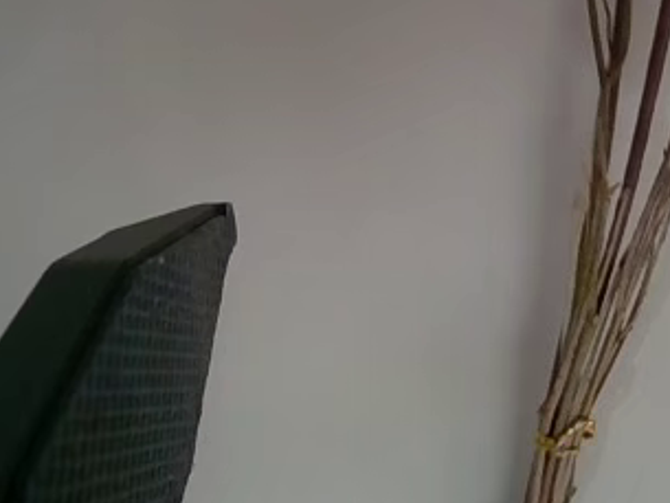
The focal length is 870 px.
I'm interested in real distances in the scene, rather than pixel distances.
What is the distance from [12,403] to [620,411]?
13.5 centimetres

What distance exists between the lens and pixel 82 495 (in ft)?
0.231

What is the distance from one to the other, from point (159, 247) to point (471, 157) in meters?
0.099

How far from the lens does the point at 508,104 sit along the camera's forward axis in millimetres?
168

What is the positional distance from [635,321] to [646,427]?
0.072ft

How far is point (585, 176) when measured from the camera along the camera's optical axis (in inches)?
6.56

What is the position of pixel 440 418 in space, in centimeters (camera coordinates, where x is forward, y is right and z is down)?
(18.5, 2.2, 3.4)

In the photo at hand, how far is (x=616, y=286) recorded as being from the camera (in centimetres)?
16.5

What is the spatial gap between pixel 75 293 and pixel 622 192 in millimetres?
116

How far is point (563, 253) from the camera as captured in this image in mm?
171

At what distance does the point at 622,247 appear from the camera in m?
0.166

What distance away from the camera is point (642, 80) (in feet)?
0.519

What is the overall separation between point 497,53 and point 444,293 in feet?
0.164

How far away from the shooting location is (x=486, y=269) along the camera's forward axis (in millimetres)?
177

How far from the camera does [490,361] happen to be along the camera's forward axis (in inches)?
7.10

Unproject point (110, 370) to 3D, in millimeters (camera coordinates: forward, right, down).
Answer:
(74, -18, 9)

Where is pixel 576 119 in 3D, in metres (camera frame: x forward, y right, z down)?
(0.165, 0.047, -0.026)
